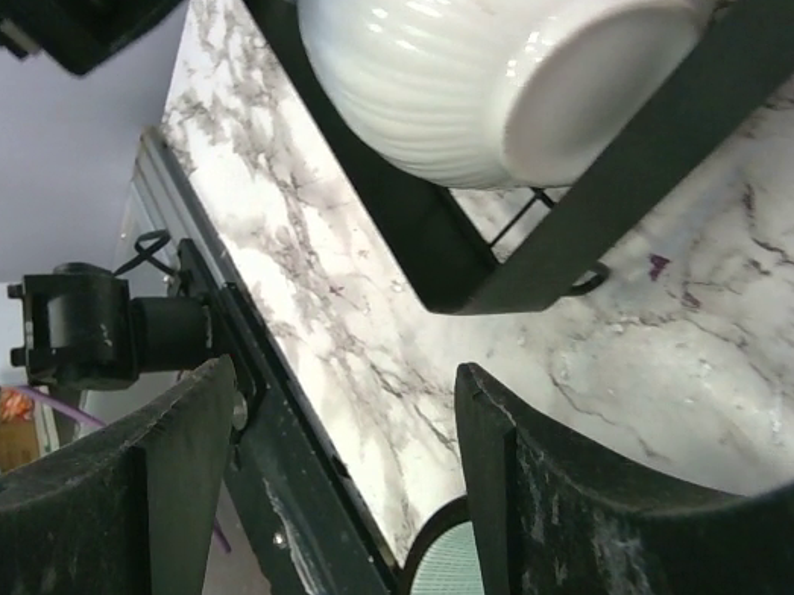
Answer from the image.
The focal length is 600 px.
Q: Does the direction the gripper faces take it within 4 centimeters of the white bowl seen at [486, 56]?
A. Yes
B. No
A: B
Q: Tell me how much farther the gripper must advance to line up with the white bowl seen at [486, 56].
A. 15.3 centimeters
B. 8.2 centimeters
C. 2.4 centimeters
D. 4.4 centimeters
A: D
